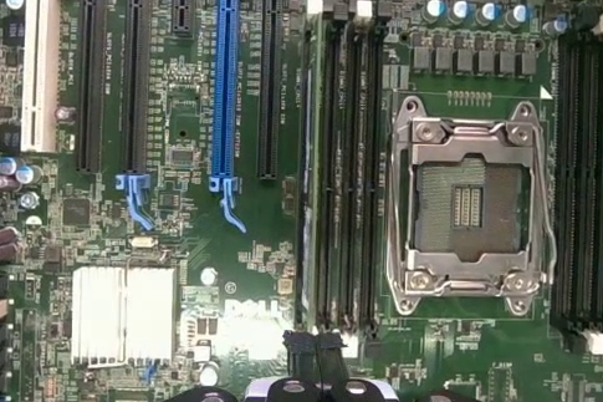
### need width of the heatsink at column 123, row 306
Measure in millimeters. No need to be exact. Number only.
44

